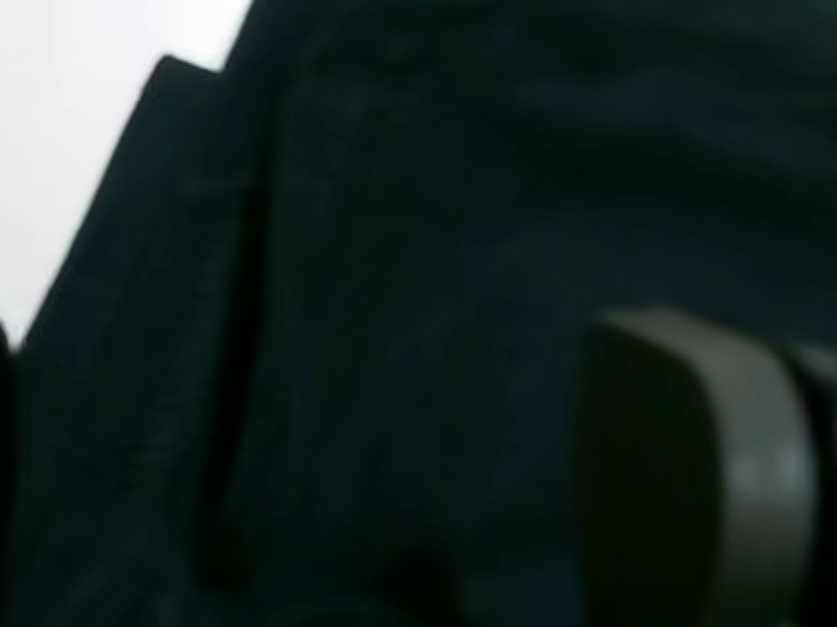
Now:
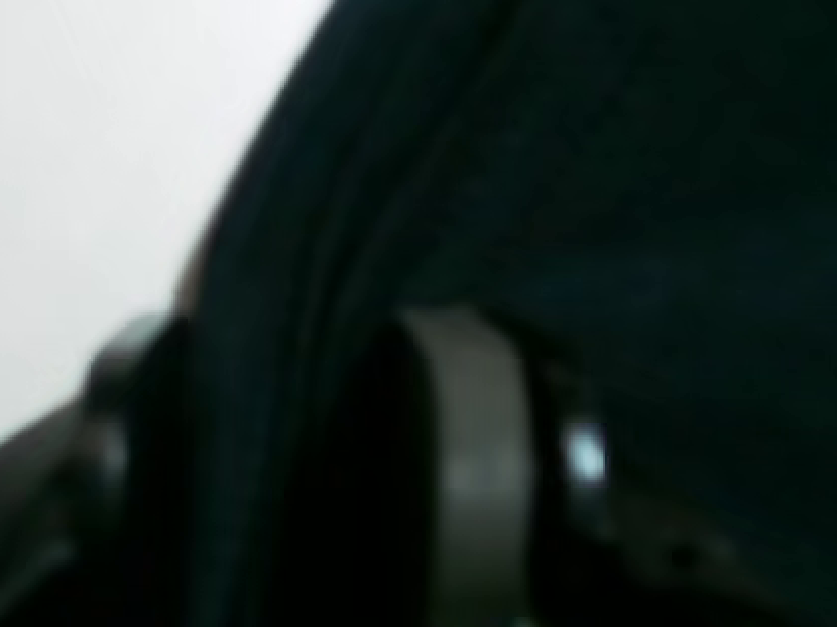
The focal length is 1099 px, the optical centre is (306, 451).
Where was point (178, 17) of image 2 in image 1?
out of view
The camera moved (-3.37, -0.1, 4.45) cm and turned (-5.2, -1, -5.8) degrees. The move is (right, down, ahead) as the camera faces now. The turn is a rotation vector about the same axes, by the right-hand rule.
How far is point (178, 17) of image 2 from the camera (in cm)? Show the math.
Match in image 1: out of view, so can't triangulate
Estimated depth: about 11.8 cm
